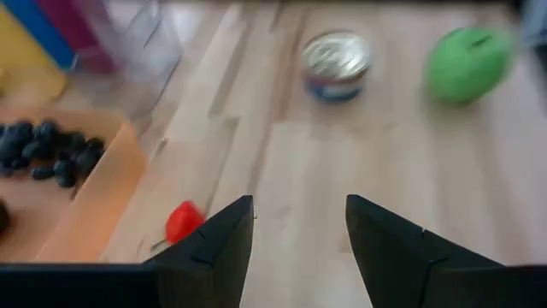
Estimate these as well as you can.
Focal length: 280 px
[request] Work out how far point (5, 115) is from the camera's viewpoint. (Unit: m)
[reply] It's 0.314 m away.
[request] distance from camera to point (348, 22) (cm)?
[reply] Roughly 44.2 cm from the viewpoint.
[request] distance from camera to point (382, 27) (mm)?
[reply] 428 mm.
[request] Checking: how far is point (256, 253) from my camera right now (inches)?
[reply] The depth is 10.0 in.
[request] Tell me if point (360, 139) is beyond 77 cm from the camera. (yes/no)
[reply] no
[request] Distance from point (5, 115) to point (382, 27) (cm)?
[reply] Looks like 51.2 cm.
